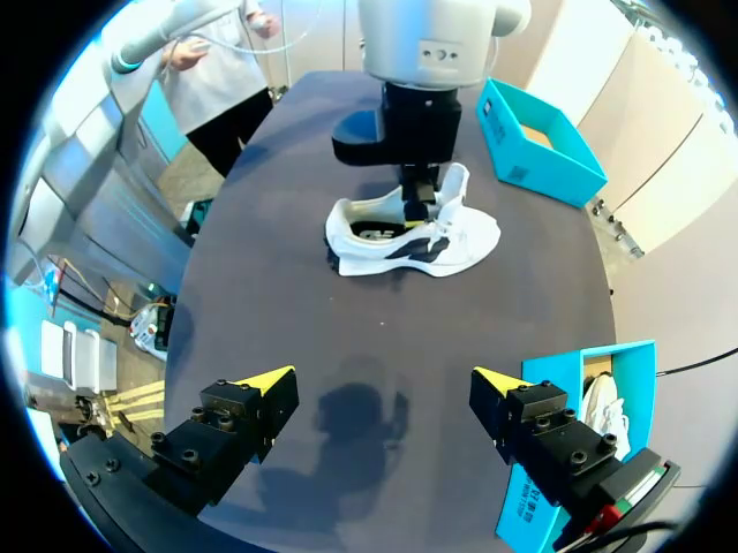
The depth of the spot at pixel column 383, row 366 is 13.5in.
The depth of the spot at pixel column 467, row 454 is 11.8in.
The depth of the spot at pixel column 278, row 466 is 10.7in.
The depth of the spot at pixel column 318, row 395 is 12.6in.
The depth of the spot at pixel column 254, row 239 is 15.7in.
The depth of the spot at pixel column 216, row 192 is 52.8in.
